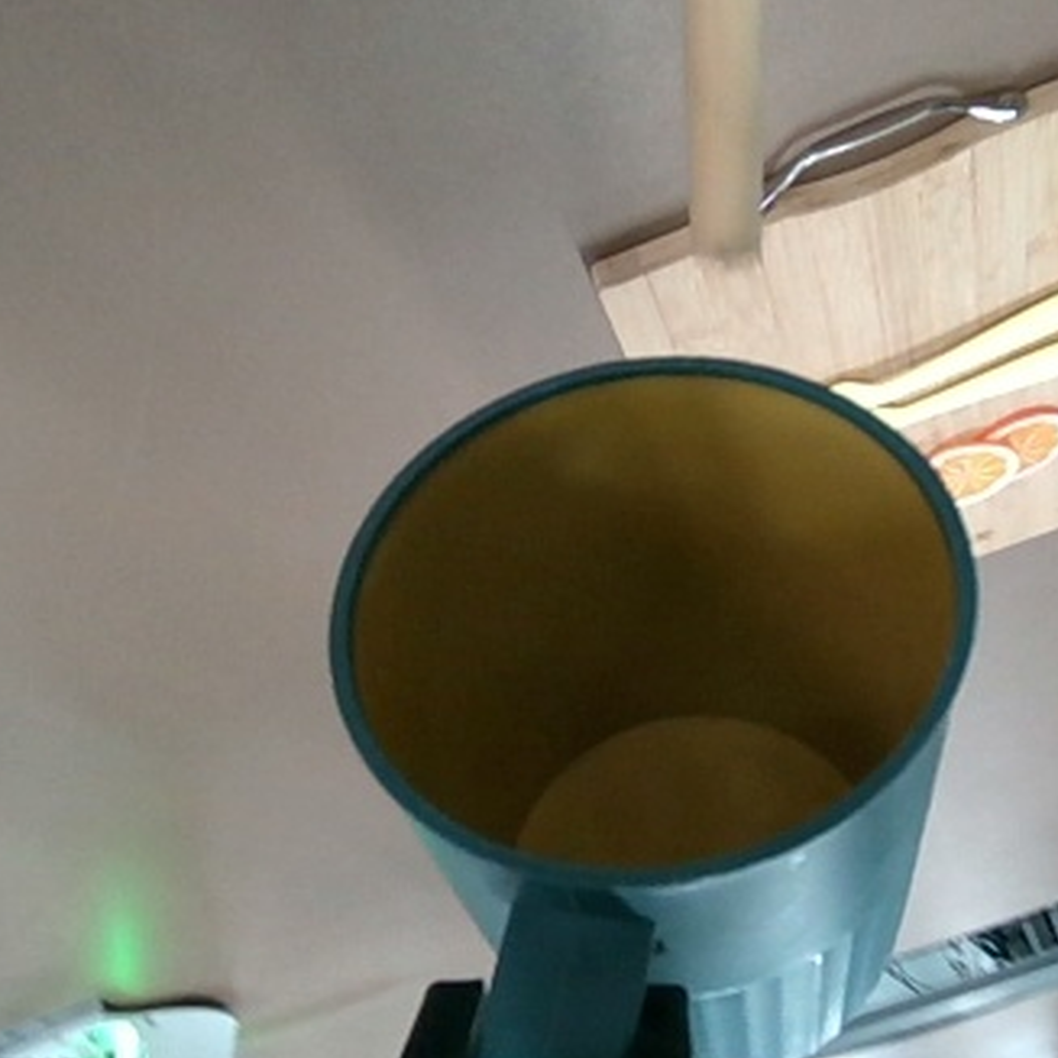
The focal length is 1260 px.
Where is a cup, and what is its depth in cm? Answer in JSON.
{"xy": [658, 651], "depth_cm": 23.1}
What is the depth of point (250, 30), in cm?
38.9
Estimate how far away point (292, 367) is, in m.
0.514
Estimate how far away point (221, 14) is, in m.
0.382
